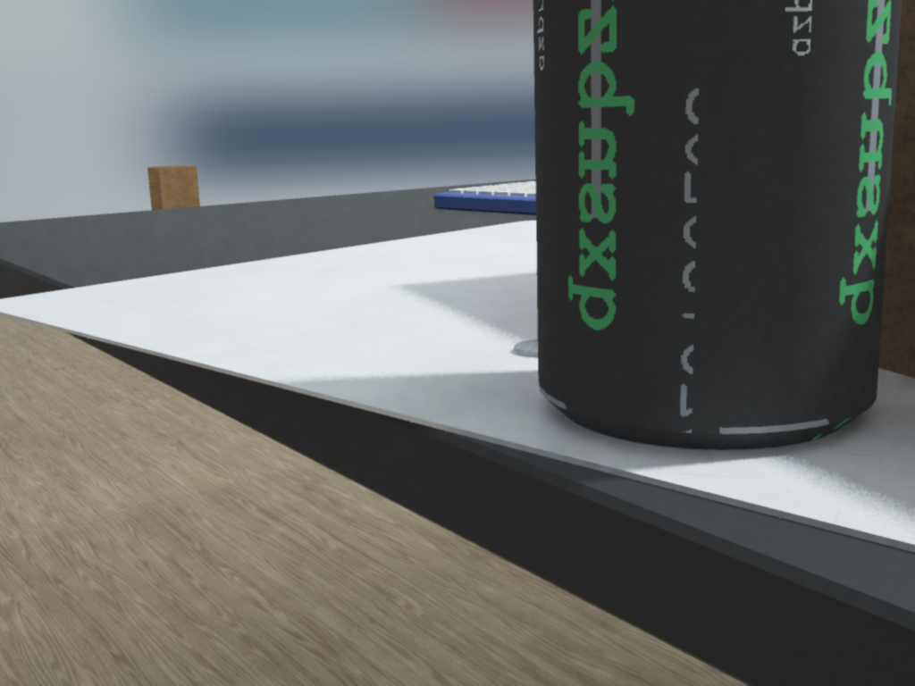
measured depth of the spot at (762, 370) = 232 mm
measured depth of the spot at (101, 473) = 2266 mm
measured depth of the spot at (577, 47) = 234 mm
measured depth of the spot at (28, 422) = 2676 mm
measured depth of the spot at (742, 560) = 191 mm
measured depth of the spot at (525, 236) = 677 mm
the spot at (466, 396) camera depth = 296 mm
line length the spot at (101, 473) to the spot at (525, 236) = 1836 mm
